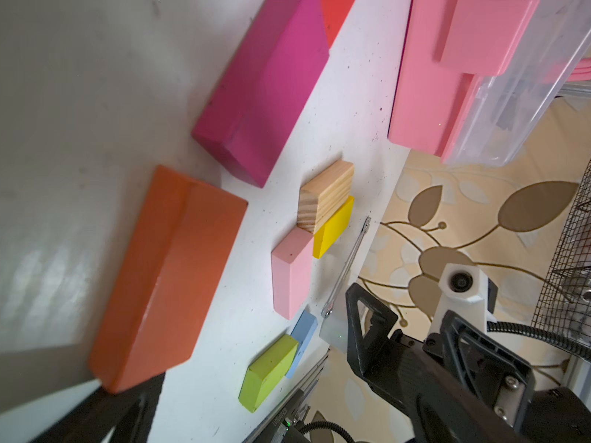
Is the point at column 355, row 333 less than 4.3 inches away from where the picture was taken?
Options: No | Yes
Answer: No
Does the point at column 170, row 133 lie beyond 6 inches of the camera?
Options: Yes | No
Answer: No
How far off is the point at column 518, row 90 from whoever took this picture?
Options: 2 inches | 4 inches | 9 inches
Answer: 9 inches
With the point at column 56, row 402 as zero, what's the depth of the point at column 385, row 134?
Options: 89 inches | 9 inches | 42 inches | 20 inches
Answer: 9 inches
For this image, determine the depth of the point at column 173, row 408.
Options: 20 inches | 10 inches | 2 inches | 5 inches
Answer: 5 inches
How far is it from the point at column 170, row 133 over to the point at column 355, row 333?
Options: 5 inches | 10 inches | 3 inches | 18 inches
Answer: 10 inches
